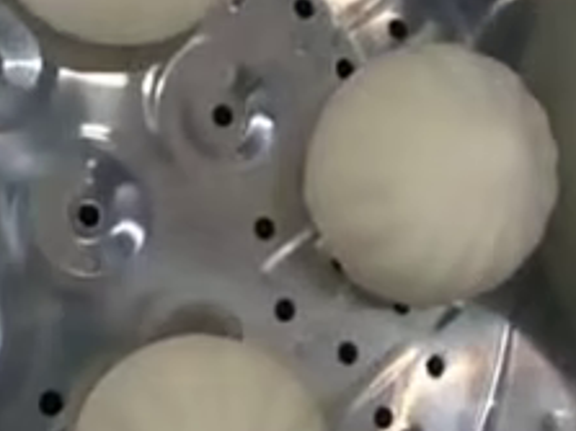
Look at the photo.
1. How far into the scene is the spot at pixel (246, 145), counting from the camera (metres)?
0.254
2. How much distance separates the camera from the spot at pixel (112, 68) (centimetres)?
24.2
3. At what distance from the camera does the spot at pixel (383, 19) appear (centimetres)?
27.5
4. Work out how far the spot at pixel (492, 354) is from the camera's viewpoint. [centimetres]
27.0
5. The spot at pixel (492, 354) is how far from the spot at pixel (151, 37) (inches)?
5.5
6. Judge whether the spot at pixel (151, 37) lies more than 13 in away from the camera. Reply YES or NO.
NO
